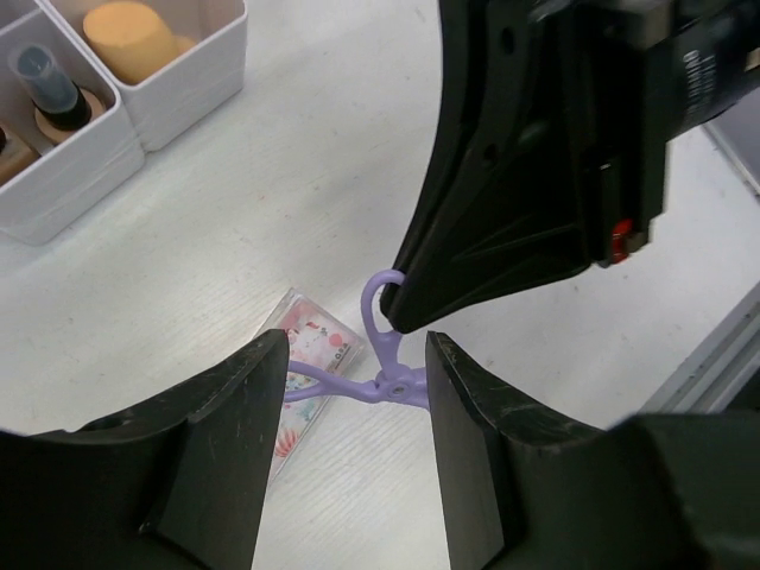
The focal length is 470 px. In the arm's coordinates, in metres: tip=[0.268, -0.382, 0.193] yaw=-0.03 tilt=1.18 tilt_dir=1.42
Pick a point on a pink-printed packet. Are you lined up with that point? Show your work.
Pink-printed packet: pixel (308, 356)
Spot straight below the gripper: (296, 382)
Gap right in the picture: about 0.007 m
Gap up in the picture: about 0.016 m
Picture right, in the arm's axes = (cos(yaw), sin(yaw)) = (cos(-0.03), sin(-0.03)) = (1.000, -0.030)
Picture up, in the arm's axes = (-sin(yaw), cos(yaw)) = (0.030, 1.000)
Move = gap right * picture right + gap up * picture up = 0.007 * (1.000, -0.030) + 0.016 * (0.030, 1.000) = (0.007, 0.016) m
Target = tip + move = (0.268, -0.382) + (0.007, 0.016) = (0.275, -0.366) m
Distance to move = sqrt(0.007^2 + 0.016^2) = 0.017 m
Lined up (within 0.02 m)? 0.017 < 0.02, so yes
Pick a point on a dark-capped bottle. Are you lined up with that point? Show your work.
Dark-capped bottle: pixel (54, 95)
Spot straight below the gripper: (296, 382)
Gap right in the picture: about -0.133 m
Gap up in the picture: about 0.128 m
Picture right, in the arm's axes = (cos(yaw), sin(yaw)) = (cos(-0.03), sin(-0.03)) = (1.000, -0.030)
Picture up, in the arm's axes = (-sin(yaw), cos(yaw)) = (0.030, 1.000)
Move = gap right * picture right + gap up * picture up = -0.133 * (1.000, -0.030) + 0.128 * (0.030, 1.000) = (-0.129, 0.132) m
Target = tip + move = (0.268, -0.382) + (-0.129, 0.132) = (0.139, -0.250) m
Distance to move = sqrt((-0.129)^2 + 0.132^2) = 0.185 m
Lined up (within 0.02 m)? 0.185 >= 0.02, so no
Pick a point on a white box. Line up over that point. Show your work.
White box: pixel (143, 113)
Spot straight below the gripper: (296, 382)
Gap right in the picture: about -0.100 m
Gap up in the picture: about 0.146 m
Picture right, in the arm's axes = (cos(yaw), sin(yaw)) = (cos(-0.03), sin(-0.03)) = (1.000, -0.030)
Picture up, in the arm's axes = (-sin(yaw), cos(yaw)) = (0.030, 1.000)
Move = gap right * picture right + gap up * picture up = -0.100 * (1.000, -0.030) + 0.146 * (0.030, 1.000) = (-0.096, 0.149) m
Target = tip + move = (0.268, -0.382) + (-0.096, 0.149) = (0.172, -0.233) m
Distance to move = sqrt((-0.096)^2 + 0.149^2) = 0.177 m
Lined up before the move (within 0.02 m)? 0.177 >= 0.02, so no
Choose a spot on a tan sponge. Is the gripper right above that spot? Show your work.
Tan sponge: pixel (128, 26)
Spot straight below the gripper: (296, 382)
Gap right in the picture: about -0.106 m
Gap up in the picture: about 0.177 m
Picture right, in the arm's axes = (cos(yaw), sin(yaw)) = (cos(-0.03), sin(-0.03)) = (1.000, -0.030)
Picture up, in the arm's axes = (-sin(yaw), cos(yaw)) = (0.030, 1.000)
Move = gap right * picture right + gap up * picture up = -0.106 * (1.000, -0.030) + 0.177 * (0.030, 1.000) = (-0.101, 0.180) m
Target = tip + move = (0.268, -0.382) + (-0.101, 0.180) = (0.167, -0.202) m
Distance to move = sqrt((-0.101)^2 + 0.180^2) = 0.206 m
Lined up (within 0.02 m)? 0.206 >= 0.02, so no
